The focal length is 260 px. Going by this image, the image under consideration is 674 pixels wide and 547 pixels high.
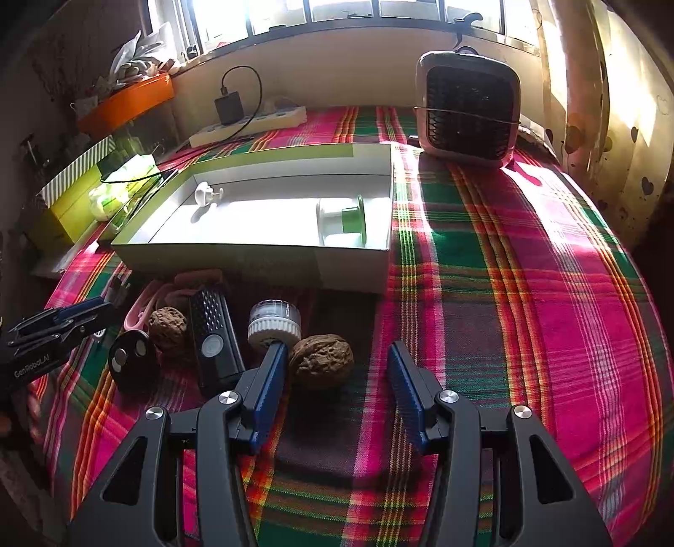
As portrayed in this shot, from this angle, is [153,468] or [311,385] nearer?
[153,468]

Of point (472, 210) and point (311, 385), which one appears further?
point (472, 210)

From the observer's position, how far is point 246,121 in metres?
0.41

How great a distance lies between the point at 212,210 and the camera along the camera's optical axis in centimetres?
23.9

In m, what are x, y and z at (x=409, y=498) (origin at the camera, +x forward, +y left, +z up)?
(0.080, -0.032, -0.095)

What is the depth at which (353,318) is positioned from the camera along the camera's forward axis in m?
0.14

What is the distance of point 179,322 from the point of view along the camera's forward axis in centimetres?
12.9

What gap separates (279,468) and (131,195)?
446 millimetres

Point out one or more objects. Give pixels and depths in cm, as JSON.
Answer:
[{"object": "green-and-white spool", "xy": [343, 221], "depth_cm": 16.1}, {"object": "walnut", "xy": [322, 361], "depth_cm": 10.7}, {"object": "white knob", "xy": [207, 195], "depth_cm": 23.8}, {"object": "box", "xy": [253, 261], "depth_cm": 14.6}]

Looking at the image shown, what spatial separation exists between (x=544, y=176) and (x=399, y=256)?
0.28 meters

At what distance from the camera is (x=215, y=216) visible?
0.755ft

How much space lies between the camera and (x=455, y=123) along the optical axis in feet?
0.71

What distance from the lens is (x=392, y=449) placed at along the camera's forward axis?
0.10 m

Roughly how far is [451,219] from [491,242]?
3.8cm

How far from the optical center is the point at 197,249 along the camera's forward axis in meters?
0.15

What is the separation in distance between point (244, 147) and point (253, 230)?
0.814 feet

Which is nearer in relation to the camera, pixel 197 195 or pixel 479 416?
pixel 479 416

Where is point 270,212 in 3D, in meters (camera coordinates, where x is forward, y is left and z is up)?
(0.219, 0.058, 0.062)
